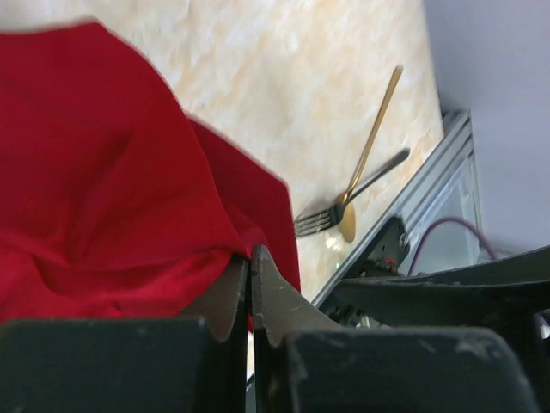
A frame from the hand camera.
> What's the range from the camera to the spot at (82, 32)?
7.9 inches
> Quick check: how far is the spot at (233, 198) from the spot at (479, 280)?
4.8 inches
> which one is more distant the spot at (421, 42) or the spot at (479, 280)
the spot at (421, 42)
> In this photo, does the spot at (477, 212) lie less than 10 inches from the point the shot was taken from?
no
